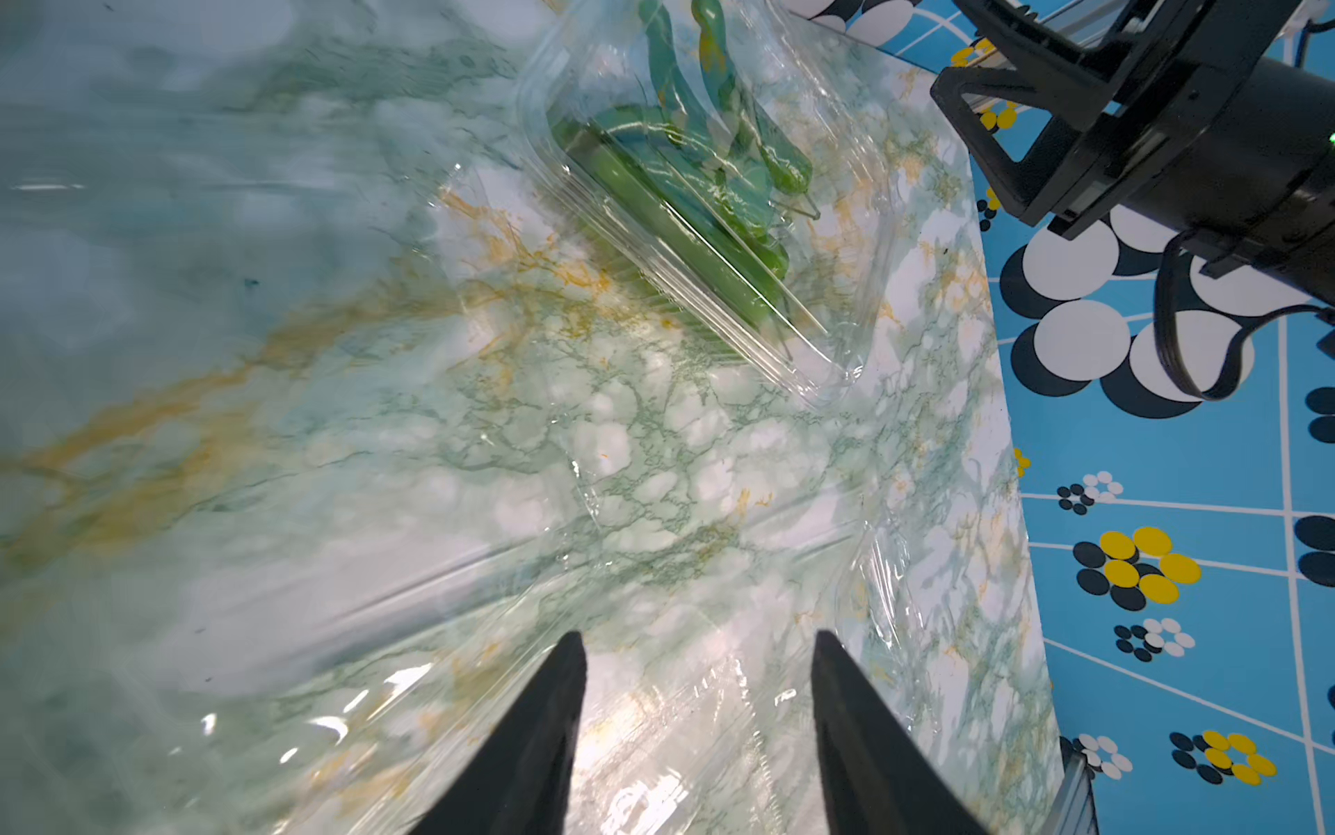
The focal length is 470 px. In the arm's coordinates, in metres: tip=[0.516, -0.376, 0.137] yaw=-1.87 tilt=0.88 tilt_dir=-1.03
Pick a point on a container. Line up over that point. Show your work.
Container: pixel (697, 146)
Spot straight below the gripper: (506, 569)
Offset right in the image ≈ 0.089 m
Offset up in the image ≈ 0.199 m
Image right, in the arm's axes = (cos(yaw), sin(yaw)) = (cos(-1.87), sin(-1.87)) = (-0.295, -0.956)
Image up, in the arm's axes = (-sin(yaw), cos(yaw)) = (0.956, -0.295)
Move = offset right × image right + offset up × image up = 0.089 × (-0.295, -0.956) + 0.199 × (0.956, -0.295) = (0.164, -0.144) m
Goal = tip + move = (0.516, -0.376) + (0.164, -0.144) = (0.680, -0.520) m
Distance to move = √(0.164² + (-0.144)²) = 0.218 m
Lined up already (within 0.02 m)? 0.218 ≥ 0.02, so no
